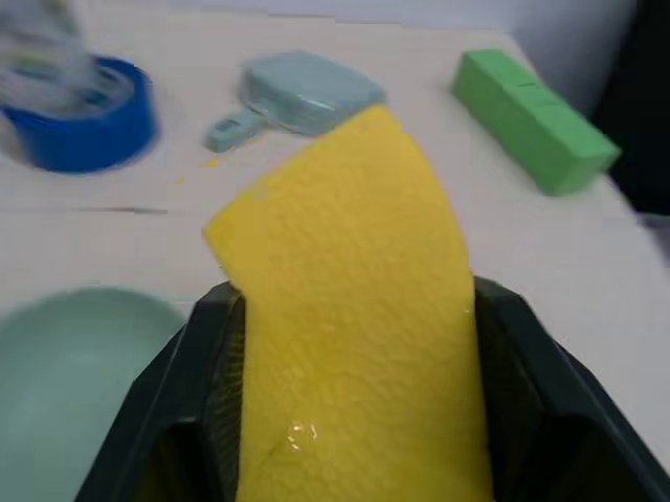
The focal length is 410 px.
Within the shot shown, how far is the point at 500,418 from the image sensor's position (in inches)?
2.69

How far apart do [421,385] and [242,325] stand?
1.45 inches

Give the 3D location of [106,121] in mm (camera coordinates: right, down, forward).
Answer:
(-183, -105, 336)

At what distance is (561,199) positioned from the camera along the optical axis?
1.295 ft

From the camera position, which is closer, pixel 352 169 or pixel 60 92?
pixel 352 169

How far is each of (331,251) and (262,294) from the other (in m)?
0.02

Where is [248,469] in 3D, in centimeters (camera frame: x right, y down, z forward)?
(-1.5, 4.0, 7.5)

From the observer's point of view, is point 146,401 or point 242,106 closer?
point 146,401

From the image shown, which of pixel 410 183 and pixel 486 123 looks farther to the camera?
pixel 486 123

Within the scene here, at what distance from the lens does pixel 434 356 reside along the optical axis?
0.08 meters

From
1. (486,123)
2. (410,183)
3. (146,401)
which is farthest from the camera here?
(486,123)

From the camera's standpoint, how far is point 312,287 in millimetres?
86

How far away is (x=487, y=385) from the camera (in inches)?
2.92

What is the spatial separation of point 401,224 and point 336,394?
0.120ft

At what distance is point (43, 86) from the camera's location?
325 mm

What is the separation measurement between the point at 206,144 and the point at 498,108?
30.4cm

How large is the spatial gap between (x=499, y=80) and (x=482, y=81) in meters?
0.02

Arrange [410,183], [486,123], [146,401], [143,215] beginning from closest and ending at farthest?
[146,401] → [410,183] → [143,215] → [486,123]

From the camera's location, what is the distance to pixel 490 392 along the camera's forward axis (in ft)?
0.24

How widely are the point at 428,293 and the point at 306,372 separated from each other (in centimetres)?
2.9

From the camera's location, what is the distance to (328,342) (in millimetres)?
83

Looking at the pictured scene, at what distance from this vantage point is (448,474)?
7.4 cm

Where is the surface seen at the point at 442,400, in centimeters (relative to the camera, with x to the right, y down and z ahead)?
(2.1, 2.8, 7.7)
